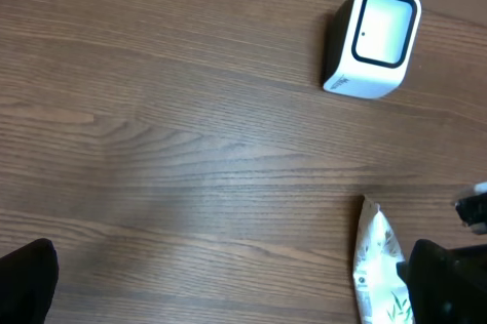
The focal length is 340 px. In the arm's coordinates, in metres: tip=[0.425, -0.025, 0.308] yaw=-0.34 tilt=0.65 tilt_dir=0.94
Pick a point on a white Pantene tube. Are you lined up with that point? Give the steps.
White Pantene tube: pixel (381, 289)
Going straight down, the gripper lands at: (171, 209)
Offset right in the image: about 0.260 m
Offset up in the image: about -0.099 m
Image right, in the arm's axes = (cos(yaw), sin(yaw)) = (cos(-0.34), sin(-0.34)) = (0.943, -0.333)
Image up, in the arm's axes = (-sin(yaw), cos(yaw)) = (0.333, 0.943)
Move = offset right * image right + offset up * image up = 0.260 * (0.943, -0.333) + (-0.099) * (0.333, 0.943) = (0.212, -0.180) m
Target = tip + move = (0.425, -0.025) + (0.212, -0.180) = (0.637, -0.205) m
Distance to move = sqrt(0.212^2 + (-0.180)^2) = 0.278 m
Lined up (within 0.02 m)? 0.278 >= 0.02, so no
